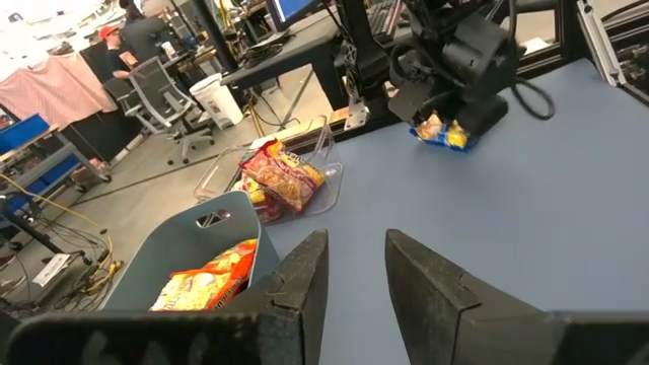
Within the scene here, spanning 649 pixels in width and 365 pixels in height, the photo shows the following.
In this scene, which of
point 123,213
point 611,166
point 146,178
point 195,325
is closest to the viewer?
point 195,325

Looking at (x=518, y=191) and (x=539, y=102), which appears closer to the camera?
(x=518, y=191)

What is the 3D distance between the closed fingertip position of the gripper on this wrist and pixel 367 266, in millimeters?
332

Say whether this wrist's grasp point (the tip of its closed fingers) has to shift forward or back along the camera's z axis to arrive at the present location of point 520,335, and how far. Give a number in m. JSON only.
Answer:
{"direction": "back", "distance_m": 0.067}

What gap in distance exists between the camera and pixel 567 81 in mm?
537

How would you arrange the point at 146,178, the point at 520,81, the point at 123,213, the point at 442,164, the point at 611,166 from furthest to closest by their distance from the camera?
1. the point at 146,178
2. the point at 123,213
3. the point at 520,81
4. the point at 442,164
5. the point at 611,166

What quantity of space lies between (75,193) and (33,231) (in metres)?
1.91

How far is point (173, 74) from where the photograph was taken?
399.1 cm

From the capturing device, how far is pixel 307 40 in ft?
3.48

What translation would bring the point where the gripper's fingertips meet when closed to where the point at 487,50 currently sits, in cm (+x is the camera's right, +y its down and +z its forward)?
(15.1, -15.6, 21.9)

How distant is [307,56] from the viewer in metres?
1.05

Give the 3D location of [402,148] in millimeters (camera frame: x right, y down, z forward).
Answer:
(137, -68, 602)

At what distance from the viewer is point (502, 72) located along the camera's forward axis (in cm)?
35.0

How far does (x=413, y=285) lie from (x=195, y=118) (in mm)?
4582

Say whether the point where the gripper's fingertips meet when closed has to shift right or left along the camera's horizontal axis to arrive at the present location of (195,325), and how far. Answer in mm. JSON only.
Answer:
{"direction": "left", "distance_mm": 24}

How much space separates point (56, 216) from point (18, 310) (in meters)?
1.62

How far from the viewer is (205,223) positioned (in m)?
0.53

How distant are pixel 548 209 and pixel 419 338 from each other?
37.7 centimetres

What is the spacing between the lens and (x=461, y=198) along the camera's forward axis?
1.464ft

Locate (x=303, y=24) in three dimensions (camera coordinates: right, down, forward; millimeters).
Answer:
(-96, -645, 1312)

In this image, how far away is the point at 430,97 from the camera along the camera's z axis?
43.8cm

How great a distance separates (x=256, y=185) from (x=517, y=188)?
40.6 cm

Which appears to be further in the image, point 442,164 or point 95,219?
point 95,219

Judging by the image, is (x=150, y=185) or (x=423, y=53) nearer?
(x=423, y=53)

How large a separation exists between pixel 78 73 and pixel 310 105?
373.2 centimetres

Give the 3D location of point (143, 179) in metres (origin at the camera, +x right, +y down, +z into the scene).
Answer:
(-2.233, -0.068, 3.961)

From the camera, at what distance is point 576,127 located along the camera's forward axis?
45.2cm
